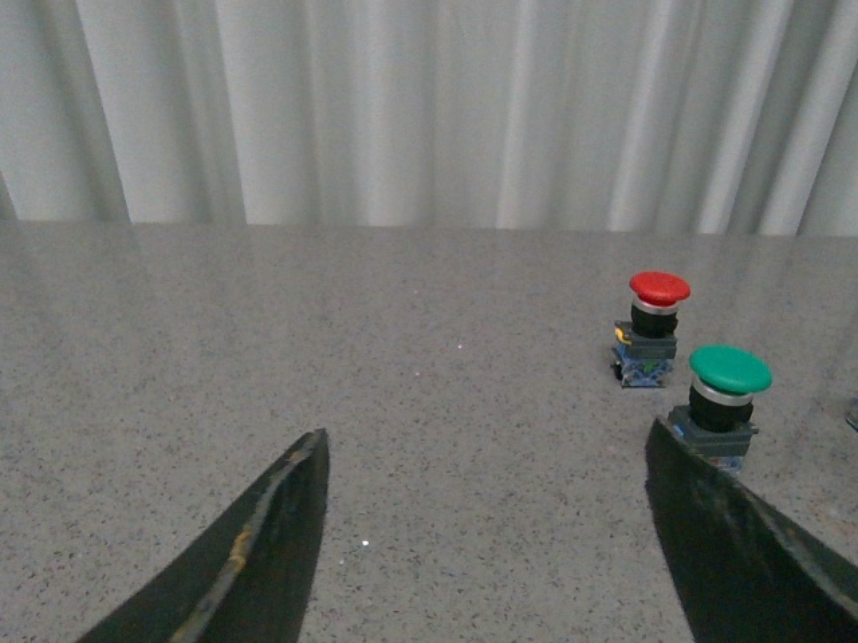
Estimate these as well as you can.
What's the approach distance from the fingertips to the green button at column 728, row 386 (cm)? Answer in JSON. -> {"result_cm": 13.3}
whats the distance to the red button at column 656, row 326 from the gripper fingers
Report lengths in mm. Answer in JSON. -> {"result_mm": 293}
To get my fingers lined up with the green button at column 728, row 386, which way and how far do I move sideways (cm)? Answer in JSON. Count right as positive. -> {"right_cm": 13.8}
